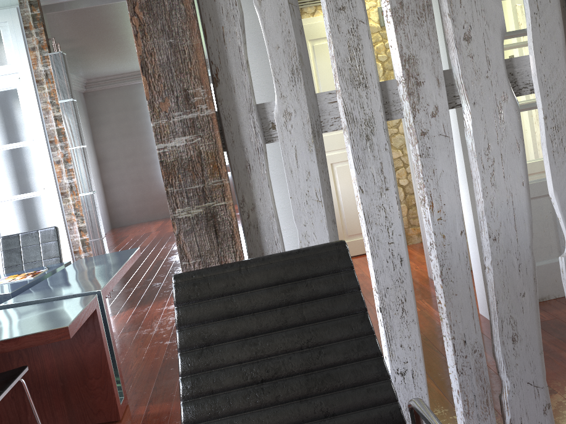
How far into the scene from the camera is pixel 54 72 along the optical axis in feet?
14.7

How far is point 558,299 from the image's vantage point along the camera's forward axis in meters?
3.33

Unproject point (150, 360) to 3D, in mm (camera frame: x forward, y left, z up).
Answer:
(3646, 857, -960)

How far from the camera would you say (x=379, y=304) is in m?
1.67

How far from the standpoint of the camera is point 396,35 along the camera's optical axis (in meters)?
1.56

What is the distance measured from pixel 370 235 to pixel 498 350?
1.82 ft

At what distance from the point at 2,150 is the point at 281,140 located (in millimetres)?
4173

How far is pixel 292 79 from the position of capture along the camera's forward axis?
1.56 metres

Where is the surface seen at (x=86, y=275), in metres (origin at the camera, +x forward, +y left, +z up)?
(3.40, 1.20, -0.38)

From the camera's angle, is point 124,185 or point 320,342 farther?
point 124,185

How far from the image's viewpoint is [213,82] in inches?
60.5

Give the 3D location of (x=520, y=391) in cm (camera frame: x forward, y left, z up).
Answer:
(174, -74, -56)

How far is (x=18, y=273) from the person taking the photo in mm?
3938

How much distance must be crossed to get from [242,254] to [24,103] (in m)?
3.73

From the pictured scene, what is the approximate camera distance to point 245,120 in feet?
5.11

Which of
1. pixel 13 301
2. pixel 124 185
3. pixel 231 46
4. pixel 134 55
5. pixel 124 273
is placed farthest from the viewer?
pixel 124 185

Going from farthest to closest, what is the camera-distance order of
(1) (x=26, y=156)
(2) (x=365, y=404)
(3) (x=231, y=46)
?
(1) (x=26, y=156) > (3) (x=231, y=46) > (2) (x=365, y=404)

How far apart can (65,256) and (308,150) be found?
371 centimetres

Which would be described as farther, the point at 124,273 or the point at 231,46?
the point at 124,273

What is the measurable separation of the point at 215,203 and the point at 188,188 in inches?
3.3

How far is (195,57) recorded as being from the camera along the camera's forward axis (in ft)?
4.87

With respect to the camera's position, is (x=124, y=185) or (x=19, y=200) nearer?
(x=19, y=200)

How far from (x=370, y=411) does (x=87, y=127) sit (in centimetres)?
1048
